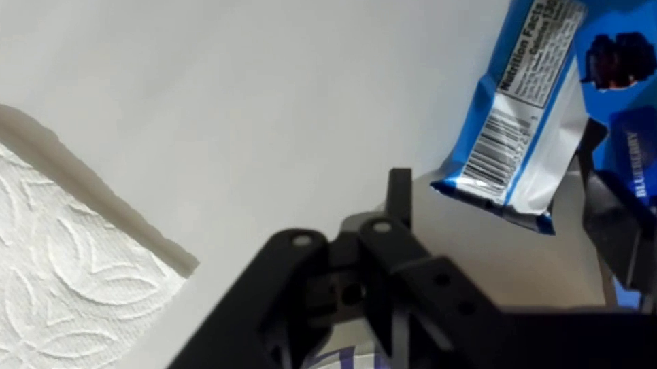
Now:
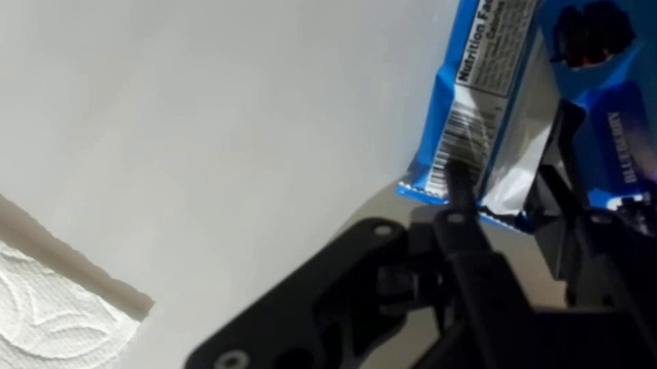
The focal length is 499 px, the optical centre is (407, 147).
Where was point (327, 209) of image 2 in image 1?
[362, 194]
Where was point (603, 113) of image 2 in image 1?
[623, 132]
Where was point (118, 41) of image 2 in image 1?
[190, 24]
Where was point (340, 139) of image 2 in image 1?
[380, 132]
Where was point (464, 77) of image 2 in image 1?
[505, 86]
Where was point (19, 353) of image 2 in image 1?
[76, 296]
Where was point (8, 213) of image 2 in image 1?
[77, 170]
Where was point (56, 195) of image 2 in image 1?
[121, 158]
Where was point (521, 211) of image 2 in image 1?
[544, 212]
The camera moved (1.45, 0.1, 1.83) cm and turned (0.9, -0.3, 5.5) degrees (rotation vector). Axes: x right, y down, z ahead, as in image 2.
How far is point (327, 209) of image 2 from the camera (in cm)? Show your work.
Same point in image 1: (362, 194)
Lens distortion: small
Without the rotation = (362, 194) rotated by (-0.9, 0.3, -5.5) degrees = (370, 206)
Disparity in x = 370 - 327 = 43 px
Pixels from centre = 370 - 407 = -37 px
Depth = (focal length * move right - pixels from centre * move ahead) / disparity = (499 * 1.45 - (-37) * 1.83) / 43 = (723.55 - (-67.71)) / 43 = 791.26 / 43 = 18.4 cm
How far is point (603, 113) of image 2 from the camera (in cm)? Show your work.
Same point in image 1: (623, 132)
Lens distortion: small
Without the rotation = (623, 132) rotated by (-0.9, 0.3, -5.5) degrees = (624, 119)
Disparity in x = 624 - 603 = 21 px
Pixels from centre = 624 - 407 = 217 px
Depth = (focal length * move right - pixels from centre * move ahead) / disparity = (499 * 1.45 - 217 * 1.83) / 21 = (723.55 - 397.11) / 21 = 326.44 / 21 = 15.5 cm
